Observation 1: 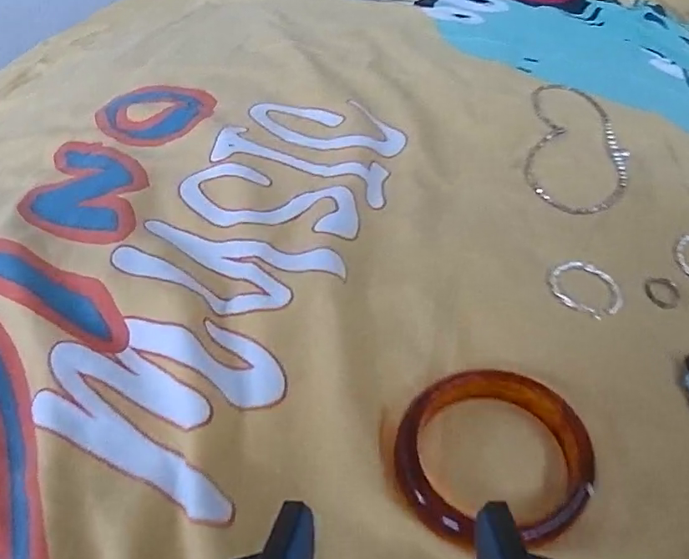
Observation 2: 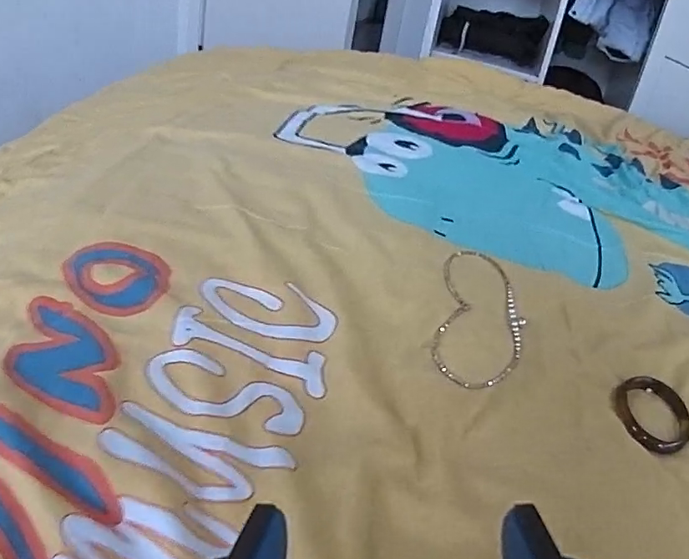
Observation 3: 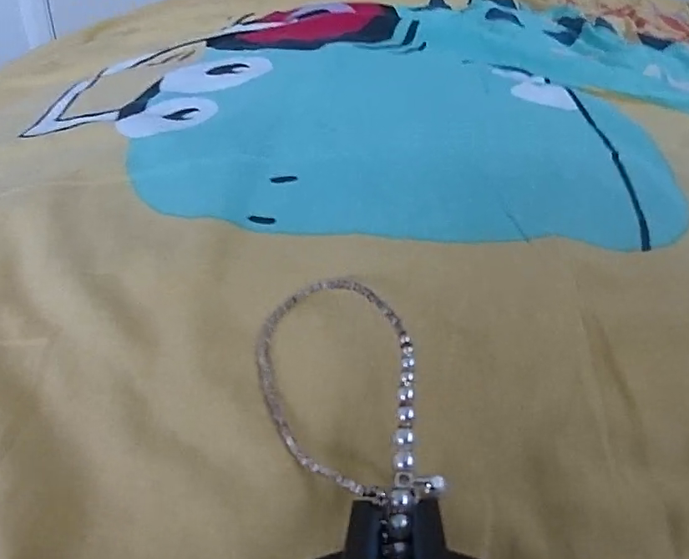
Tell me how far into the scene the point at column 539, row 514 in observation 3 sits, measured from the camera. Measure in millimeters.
~116 mm
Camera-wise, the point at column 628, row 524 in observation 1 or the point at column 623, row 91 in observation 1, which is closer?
the point at column 628, row 524 in observation 1
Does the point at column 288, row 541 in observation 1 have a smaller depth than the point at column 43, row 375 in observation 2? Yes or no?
yes
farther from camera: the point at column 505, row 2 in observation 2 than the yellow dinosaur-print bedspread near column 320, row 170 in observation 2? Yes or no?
yes
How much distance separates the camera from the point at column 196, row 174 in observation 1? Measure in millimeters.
~292 mm
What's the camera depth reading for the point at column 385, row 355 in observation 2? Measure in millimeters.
~369 mm
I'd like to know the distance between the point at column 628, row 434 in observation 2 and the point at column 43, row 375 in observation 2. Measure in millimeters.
~428 mm
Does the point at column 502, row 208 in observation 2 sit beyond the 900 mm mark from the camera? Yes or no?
no
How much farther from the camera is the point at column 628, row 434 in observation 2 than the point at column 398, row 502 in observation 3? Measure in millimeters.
221 mm
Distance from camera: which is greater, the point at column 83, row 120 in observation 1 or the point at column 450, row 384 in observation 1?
the point at column 83, row 120 in observation 1
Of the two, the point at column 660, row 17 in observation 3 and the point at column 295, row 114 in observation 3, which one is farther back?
the point at column 660, row 17 in observation 3
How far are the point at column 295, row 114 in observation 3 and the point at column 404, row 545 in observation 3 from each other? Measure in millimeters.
~259 mm
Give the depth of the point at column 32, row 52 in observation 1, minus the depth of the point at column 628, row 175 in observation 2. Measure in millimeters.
-180 mm
